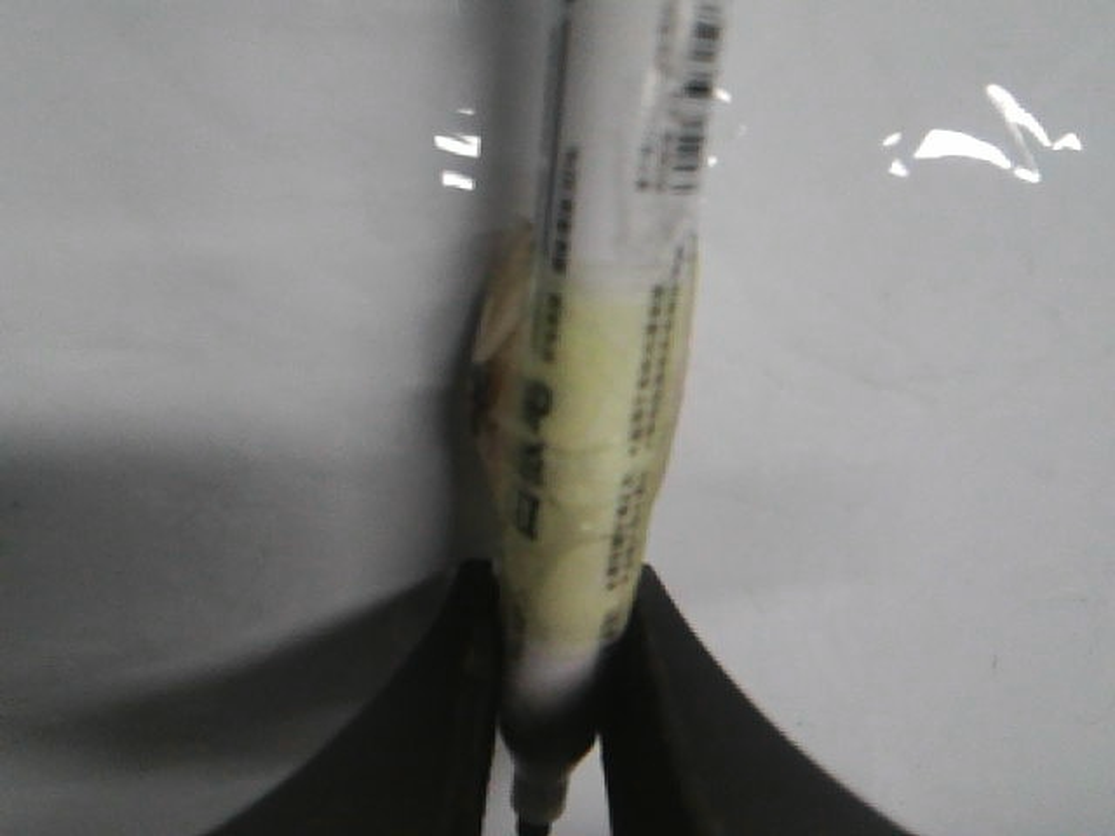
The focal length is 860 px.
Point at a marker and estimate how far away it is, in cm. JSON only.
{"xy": [582, 338], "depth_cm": 8.3}
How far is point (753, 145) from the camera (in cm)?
10.9
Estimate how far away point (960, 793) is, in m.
0.164
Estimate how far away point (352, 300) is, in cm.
10.5
